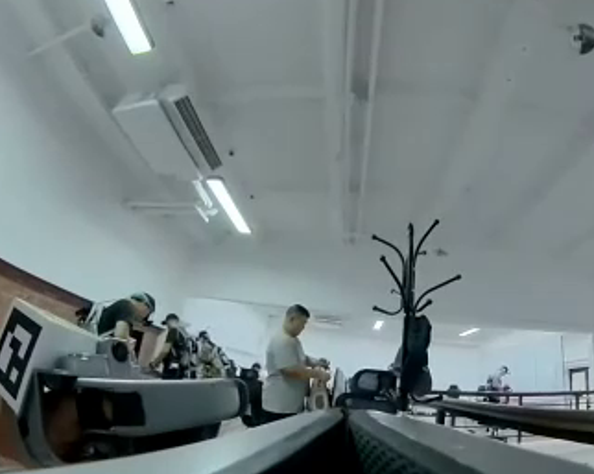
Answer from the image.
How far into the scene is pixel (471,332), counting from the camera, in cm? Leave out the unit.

495.5

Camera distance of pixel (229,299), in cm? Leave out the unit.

556.1

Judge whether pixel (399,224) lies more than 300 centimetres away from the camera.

Yes.

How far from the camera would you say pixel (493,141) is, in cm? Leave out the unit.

301.7

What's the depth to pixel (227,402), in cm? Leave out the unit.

14.3

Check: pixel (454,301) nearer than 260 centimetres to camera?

No.

